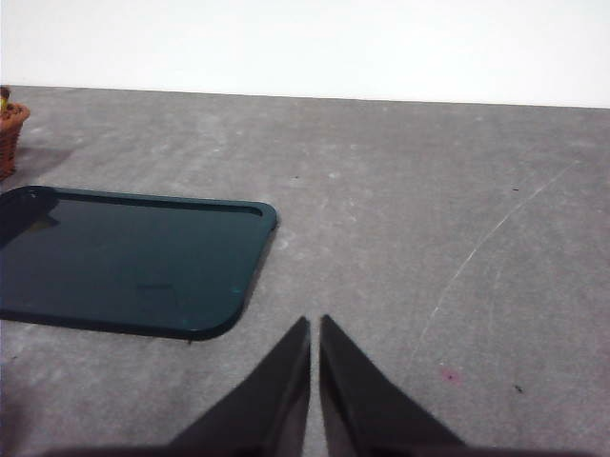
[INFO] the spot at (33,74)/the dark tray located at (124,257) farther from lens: spot at (33,74)
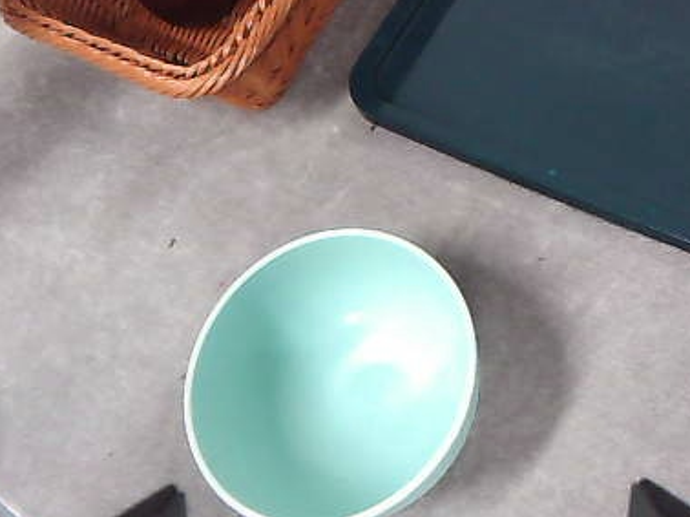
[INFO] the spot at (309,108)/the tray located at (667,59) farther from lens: spot at (309,108)
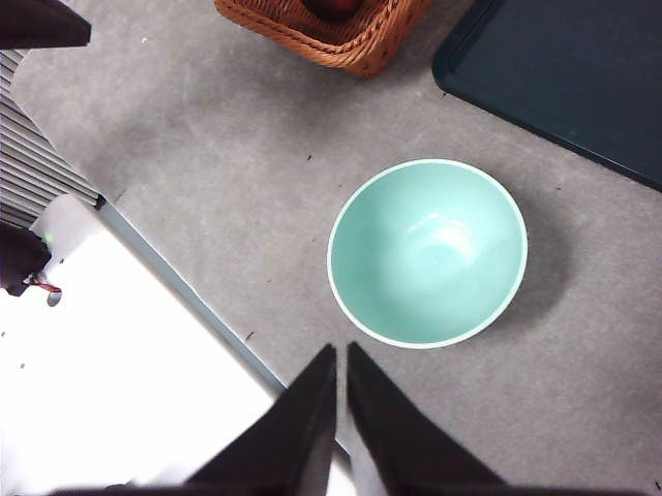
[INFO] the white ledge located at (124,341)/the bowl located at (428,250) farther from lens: white ledge
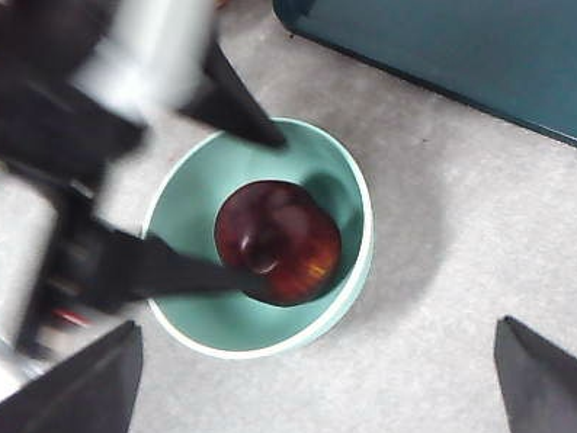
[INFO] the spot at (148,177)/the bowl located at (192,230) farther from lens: spot at (148,177)
